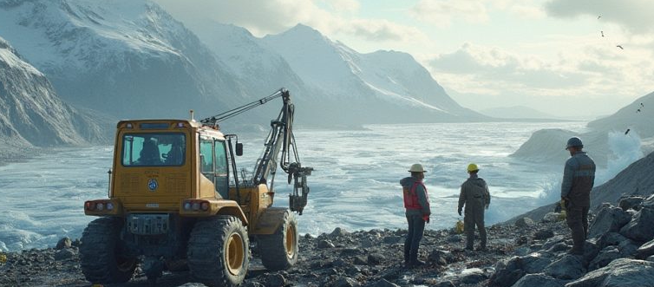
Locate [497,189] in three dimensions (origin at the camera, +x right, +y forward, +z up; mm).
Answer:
(20496, 73472, -5517)

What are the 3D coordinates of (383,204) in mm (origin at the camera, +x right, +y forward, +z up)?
(5741, 62221, -6086)

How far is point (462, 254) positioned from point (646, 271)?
24.0 ft

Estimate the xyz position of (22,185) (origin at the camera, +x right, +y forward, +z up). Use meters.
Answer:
(-38.33, 81.94, -5.37)

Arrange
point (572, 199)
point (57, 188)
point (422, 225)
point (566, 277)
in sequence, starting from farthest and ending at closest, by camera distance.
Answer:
point (57, 188) → point (422, 225) → point (572, 199) → point (566, 277)

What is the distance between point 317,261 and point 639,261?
8.67 m

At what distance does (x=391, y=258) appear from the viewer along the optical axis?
14.5 meters

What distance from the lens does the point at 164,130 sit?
11.2m

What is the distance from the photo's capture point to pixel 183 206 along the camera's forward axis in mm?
10687

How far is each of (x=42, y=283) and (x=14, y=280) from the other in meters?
0.87

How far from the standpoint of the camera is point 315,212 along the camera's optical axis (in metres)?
57.0

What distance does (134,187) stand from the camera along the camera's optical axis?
11187mm

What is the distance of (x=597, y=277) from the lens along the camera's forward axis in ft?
23.8

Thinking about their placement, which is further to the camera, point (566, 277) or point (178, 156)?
point (178, 156)

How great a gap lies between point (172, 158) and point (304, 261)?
5.35 meters

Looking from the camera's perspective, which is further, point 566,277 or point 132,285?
point 132,285

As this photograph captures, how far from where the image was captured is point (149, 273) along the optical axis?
11376 millimetres

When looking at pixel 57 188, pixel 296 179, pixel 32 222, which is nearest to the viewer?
pixel 296 179

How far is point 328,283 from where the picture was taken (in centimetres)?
1087

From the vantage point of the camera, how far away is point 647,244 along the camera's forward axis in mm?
8613

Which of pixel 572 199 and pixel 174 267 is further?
pixel 174 267

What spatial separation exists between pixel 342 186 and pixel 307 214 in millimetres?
20907

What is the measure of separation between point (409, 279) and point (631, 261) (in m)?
4.64
